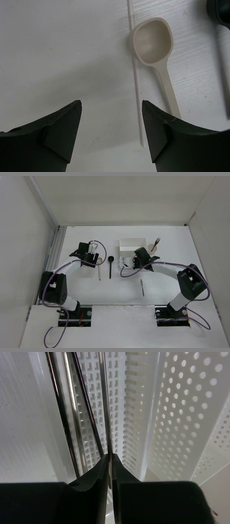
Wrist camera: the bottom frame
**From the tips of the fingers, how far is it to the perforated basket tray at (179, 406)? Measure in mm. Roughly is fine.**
83

